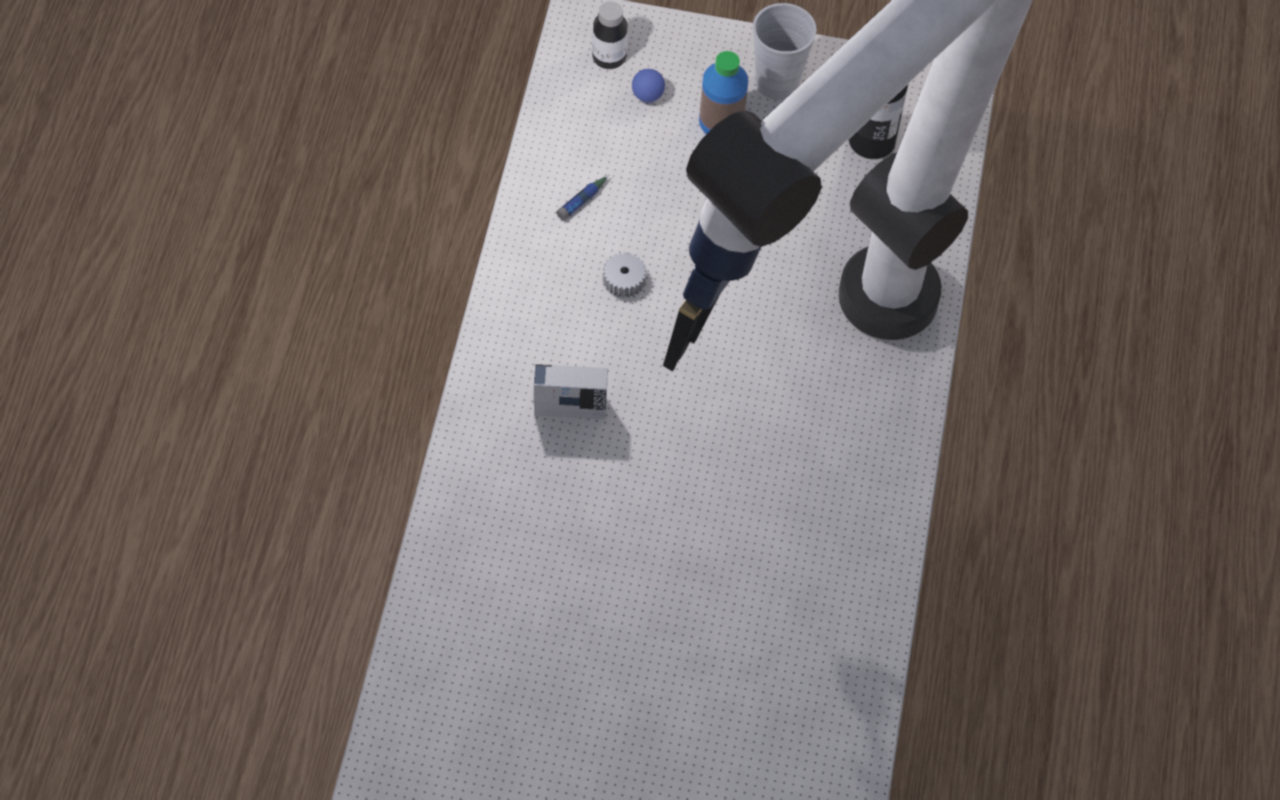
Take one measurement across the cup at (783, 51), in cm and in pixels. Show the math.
Actual span: about 6.8 cm
Edges: (754, 51), (809, 51)
Span in pixels = 809 - 754 = 55 px
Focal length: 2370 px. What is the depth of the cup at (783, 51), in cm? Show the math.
Distance = focal length * actual span / span in pixels = 2370 * 6.8 / 55 = 293.0 cm
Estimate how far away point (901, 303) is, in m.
2.813
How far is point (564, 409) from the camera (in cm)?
275.3
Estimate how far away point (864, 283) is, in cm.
282.0
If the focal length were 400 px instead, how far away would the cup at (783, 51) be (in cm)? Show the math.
Distance = focal length * actual span / span in pixels = 400 * 6.8 / 55 = 49.5 cm
